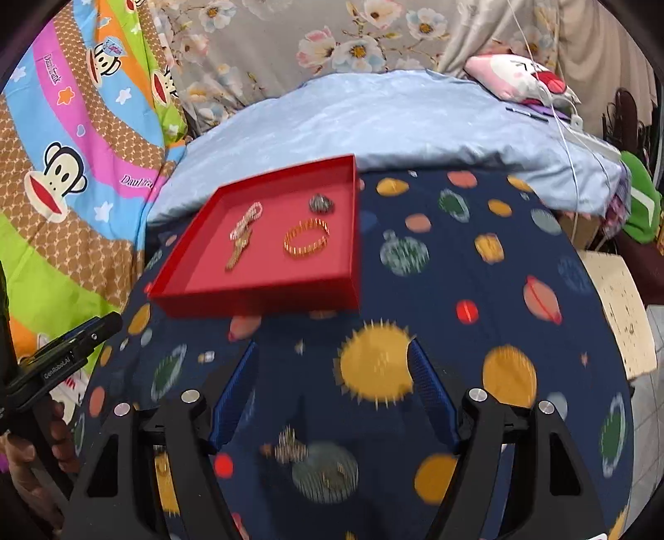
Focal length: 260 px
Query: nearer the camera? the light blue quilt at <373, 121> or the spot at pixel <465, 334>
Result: The spot at pixel <465, 334>.
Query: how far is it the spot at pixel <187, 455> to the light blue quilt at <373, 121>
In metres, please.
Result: Roughly 0.614 m.
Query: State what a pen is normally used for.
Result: A pen is normally used for writing.
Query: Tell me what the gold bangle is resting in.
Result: The gold bangle is resting in a red box.
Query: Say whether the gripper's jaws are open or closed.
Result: The gripper's jaws are open.
